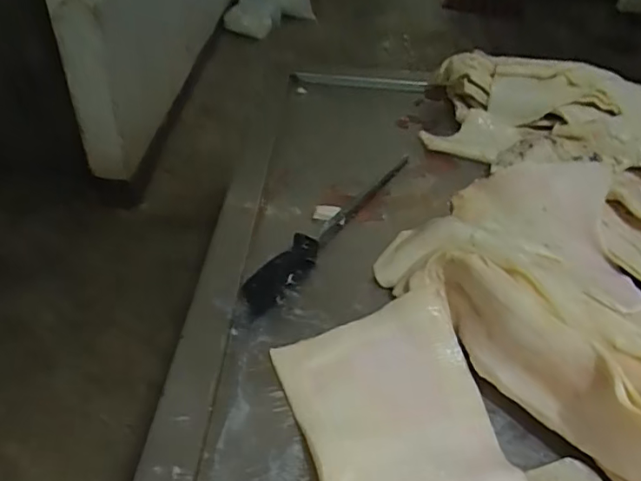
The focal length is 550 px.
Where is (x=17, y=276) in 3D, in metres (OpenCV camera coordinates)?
(-0.896, 0.107, 1.621)

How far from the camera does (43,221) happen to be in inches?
67.42

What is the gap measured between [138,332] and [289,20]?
1737mm

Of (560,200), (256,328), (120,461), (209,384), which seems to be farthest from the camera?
(120,461)

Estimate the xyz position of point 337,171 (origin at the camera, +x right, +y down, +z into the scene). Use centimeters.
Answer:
(3.1, -12.8, 101.2)

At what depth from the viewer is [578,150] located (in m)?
0.845

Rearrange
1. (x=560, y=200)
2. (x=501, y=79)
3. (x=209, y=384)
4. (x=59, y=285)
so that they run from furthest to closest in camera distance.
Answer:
(x=59, y=285)
(x=501, y=79)
(x=560, y=200)
(x=209, y=384)

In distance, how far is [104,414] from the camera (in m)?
1.356

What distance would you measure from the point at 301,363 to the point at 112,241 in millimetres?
1285

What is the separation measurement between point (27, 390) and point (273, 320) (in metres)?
1.072

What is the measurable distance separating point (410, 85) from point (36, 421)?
45.75 inches

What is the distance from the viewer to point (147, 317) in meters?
1.547

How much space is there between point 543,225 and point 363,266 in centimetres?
25.8

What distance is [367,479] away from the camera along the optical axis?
46.0 centimetres

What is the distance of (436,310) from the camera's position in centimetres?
59.4

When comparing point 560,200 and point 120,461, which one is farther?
point 120,461

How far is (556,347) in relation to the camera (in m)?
0.494

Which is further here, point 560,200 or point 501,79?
point 501,79

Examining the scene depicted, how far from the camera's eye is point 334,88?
1022mm

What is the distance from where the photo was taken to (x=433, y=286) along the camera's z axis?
0.605m

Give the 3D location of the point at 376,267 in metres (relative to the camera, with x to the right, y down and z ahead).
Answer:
(0.070, 0.034, 0.680)

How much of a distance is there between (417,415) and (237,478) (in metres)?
0.174

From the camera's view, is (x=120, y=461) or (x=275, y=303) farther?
(x=120, y=461)
